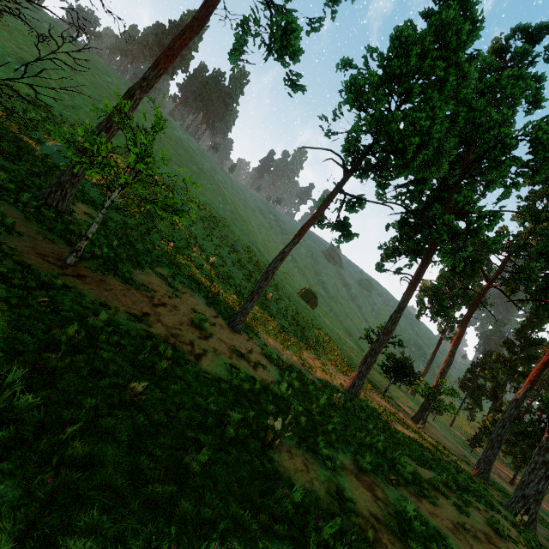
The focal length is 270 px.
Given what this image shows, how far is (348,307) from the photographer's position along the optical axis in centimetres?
7894

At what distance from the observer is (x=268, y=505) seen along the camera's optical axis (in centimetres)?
450

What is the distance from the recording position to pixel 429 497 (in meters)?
8.37

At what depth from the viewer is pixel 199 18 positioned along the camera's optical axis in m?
12.4

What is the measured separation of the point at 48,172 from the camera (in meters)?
15.5

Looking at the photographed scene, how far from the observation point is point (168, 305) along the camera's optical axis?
1062 centimetres

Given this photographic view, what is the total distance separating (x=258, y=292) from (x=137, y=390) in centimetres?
1044

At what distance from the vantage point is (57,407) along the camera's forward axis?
3.67 meters

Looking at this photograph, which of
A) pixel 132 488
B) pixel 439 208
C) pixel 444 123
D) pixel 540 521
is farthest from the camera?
pixel 540 521

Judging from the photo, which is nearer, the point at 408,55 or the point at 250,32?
the point at 250,32

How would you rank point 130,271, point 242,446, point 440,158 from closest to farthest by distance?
1. point 242,446
2. point 130,271
3. point 440,158

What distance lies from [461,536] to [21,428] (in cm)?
1043

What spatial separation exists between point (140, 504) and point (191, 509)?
75cm

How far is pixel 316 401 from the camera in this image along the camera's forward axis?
1070 cm

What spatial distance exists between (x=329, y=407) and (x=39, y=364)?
413 inches

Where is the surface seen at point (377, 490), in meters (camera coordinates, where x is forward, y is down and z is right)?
(7.18, 5.65, 2.71)

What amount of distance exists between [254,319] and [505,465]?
56.8m

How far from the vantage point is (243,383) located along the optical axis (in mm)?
7777

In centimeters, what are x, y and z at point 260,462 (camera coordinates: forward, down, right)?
(526, 361, -27)

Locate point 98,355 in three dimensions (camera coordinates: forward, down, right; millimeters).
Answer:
(5172, 1527, -3321)

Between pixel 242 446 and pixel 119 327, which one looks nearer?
pixel 242 446

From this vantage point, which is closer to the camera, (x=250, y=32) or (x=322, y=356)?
(x=250, y=32)

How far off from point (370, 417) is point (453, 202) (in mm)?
14165
